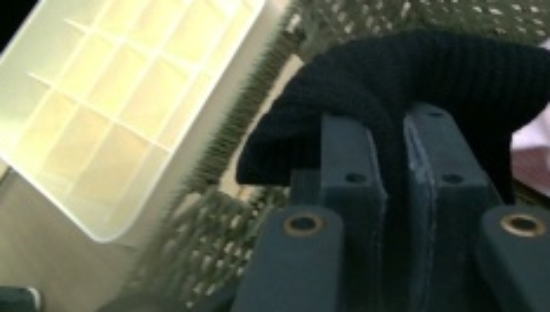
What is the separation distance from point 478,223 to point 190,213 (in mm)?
188

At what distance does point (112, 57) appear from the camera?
1.515 feet

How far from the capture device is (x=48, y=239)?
483mm

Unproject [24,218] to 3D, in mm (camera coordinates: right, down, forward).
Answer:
(-231, 57, 517)

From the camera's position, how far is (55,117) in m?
0.484

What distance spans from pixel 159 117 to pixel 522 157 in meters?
0.288

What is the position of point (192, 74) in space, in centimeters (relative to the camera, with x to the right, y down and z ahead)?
(-6.3, -6.5, 40.9)

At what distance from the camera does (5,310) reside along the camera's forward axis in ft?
1.367

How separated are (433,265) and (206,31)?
0.389 metres

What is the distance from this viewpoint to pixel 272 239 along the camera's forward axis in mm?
70

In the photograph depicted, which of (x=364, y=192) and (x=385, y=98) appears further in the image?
(x=385, y=98)

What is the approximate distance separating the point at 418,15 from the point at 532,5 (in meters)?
0.085

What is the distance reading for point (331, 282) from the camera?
0.062 m

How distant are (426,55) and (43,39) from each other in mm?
491

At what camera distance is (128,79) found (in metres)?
0.447

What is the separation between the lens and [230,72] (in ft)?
1.074

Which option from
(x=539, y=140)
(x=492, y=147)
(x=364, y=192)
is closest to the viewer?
(x=364, y=192)

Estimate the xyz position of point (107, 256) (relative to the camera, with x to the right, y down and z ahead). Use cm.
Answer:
(-13.0, 7.8, 43.1)

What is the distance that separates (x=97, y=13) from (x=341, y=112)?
0.467 metres

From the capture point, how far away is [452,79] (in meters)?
0.121

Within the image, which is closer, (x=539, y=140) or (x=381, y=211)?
(x=381, y=211)

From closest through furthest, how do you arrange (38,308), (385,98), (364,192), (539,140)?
(364,192)
(385,98)
(539,140)
(38,308)

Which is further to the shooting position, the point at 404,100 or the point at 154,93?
the point at 154,93
